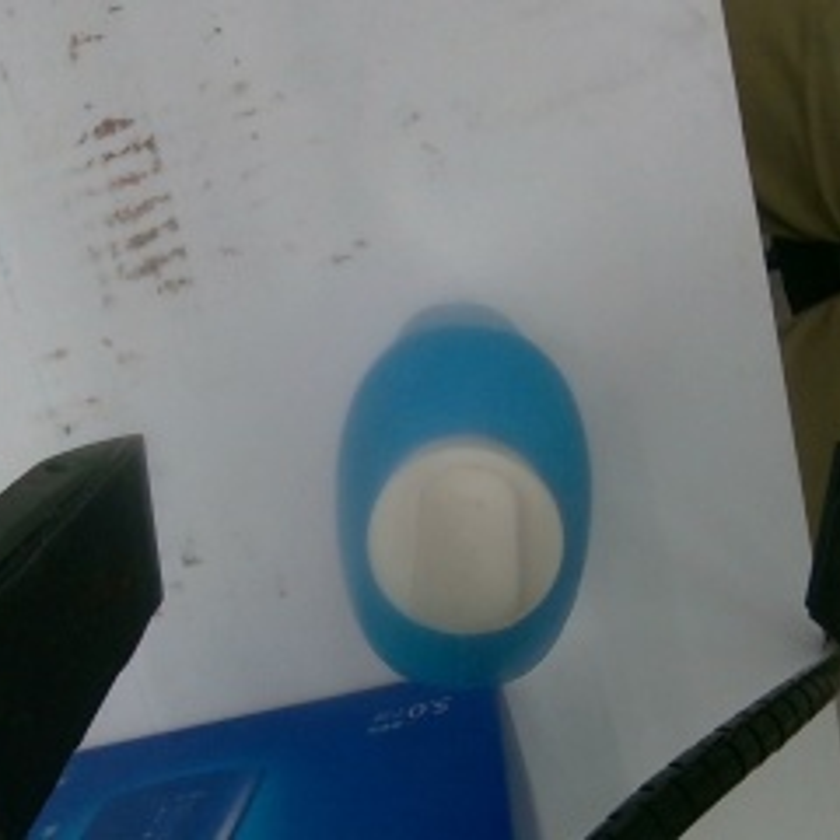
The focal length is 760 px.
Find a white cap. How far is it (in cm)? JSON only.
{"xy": [463, 516], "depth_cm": 11.8}
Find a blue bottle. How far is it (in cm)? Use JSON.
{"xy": [463, 467], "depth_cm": 11.9}
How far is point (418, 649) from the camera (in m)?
0.145
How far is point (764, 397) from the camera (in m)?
0.300
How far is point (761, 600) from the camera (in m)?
0.313
